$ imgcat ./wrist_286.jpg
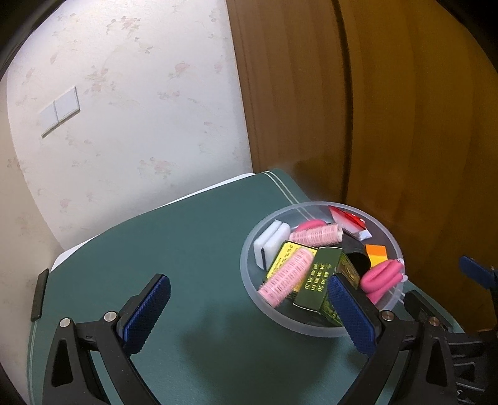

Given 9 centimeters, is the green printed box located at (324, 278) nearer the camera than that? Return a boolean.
False
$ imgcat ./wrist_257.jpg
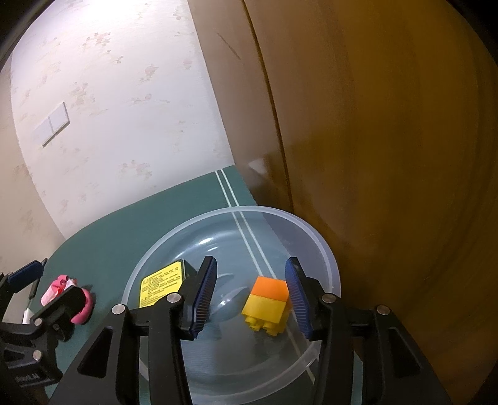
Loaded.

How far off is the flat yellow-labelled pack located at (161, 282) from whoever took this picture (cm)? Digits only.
16.9
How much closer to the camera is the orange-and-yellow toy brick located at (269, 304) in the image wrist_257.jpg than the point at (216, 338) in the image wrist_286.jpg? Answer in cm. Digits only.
6.5
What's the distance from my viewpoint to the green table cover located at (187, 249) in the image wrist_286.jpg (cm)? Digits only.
30.7
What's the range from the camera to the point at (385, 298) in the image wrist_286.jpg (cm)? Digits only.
16.5
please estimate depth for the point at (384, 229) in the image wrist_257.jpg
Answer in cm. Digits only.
10.1
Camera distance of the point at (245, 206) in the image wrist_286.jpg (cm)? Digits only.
36.1
